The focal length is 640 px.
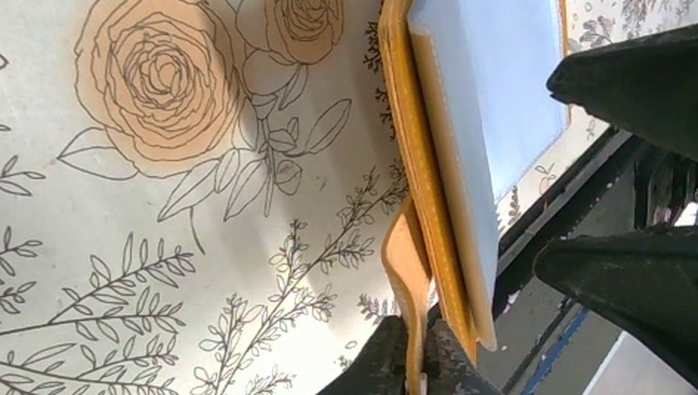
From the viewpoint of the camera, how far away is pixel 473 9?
0.654 ft

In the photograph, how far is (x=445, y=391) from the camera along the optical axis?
3.69 inches

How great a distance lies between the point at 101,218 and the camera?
0.441 ft

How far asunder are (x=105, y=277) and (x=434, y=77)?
3.48 inches

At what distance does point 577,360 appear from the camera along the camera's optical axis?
34.6 centimetres

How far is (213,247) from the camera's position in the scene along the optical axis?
0.511 feet

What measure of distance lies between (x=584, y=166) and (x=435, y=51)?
0.591 feet

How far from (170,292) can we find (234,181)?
3.0 cm

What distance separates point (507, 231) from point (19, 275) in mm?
189

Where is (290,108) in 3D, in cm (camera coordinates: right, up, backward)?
(-1.4, 2.2, -16.6)

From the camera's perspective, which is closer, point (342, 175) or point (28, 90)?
point (28, 90)

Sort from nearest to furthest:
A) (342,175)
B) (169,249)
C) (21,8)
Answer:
(21,8)
(169,249)
(342,175)

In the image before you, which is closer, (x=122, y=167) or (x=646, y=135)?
(x=122, y=167)

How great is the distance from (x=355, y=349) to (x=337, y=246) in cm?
3.8

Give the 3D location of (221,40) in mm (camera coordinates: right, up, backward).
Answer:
(-28, 34, -148)

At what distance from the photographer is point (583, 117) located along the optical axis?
29.6cm

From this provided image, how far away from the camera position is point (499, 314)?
0.270 m

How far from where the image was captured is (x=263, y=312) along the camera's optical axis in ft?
0.560

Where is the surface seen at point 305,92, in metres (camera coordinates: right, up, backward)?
(-0.011, 0.026, -0.168)

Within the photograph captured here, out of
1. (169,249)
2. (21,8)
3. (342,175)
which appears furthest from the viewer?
(342,175)

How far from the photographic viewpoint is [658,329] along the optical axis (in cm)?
13.8

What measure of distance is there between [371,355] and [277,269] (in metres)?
0.065

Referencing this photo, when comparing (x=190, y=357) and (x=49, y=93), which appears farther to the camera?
(x=190, y=357)
